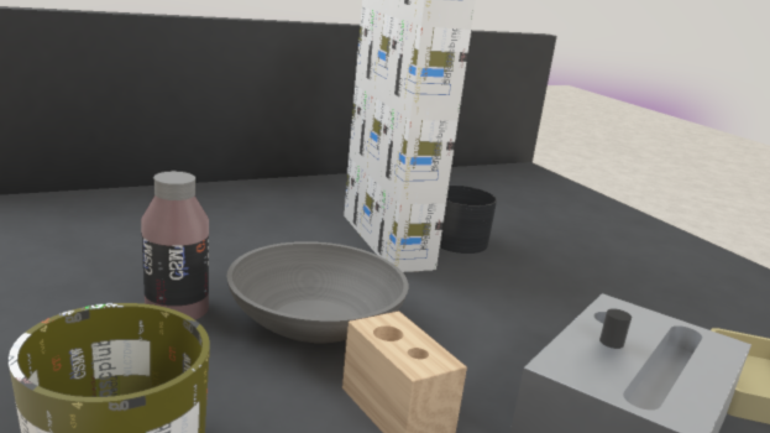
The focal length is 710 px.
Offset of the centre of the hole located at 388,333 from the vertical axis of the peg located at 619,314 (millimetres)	149
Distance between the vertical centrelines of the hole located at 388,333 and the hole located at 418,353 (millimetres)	29
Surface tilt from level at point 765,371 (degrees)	0
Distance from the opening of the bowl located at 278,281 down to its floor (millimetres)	38
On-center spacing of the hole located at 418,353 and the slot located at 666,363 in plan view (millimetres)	159
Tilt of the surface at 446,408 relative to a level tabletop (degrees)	90
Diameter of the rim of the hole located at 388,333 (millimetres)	20
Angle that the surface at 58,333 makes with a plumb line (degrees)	2
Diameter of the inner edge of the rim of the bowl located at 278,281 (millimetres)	136
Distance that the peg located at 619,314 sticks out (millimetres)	21
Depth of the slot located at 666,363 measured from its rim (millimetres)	17
